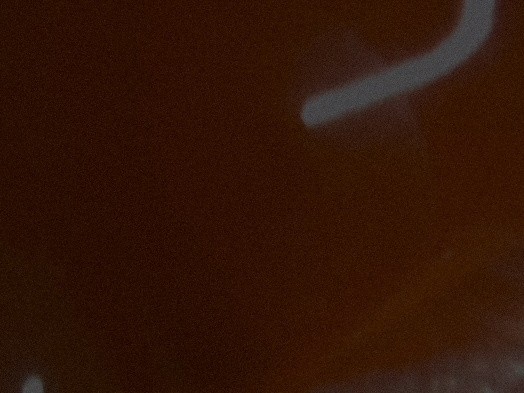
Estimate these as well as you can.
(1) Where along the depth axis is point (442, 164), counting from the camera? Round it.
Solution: 0.07 metres.
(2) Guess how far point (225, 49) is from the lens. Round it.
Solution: 0.06 metres.
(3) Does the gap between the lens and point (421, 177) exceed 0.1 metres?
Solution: No.
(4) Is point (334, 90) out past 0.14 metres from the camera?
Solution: No.
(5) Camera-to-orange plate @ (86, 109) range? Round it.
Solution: 0.06 metres.
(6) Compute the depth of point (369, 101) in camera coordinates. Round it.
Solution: 0.06 metres.
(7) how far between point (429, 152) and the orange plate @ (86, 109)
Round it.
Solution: 0.05 metres.
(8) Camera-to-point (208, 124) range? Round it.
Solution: 0.06 metres.
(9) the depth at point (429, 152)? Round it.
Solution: 0.07 metres.
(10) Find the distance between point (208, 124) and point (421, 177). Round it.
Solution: 0.03 metres.
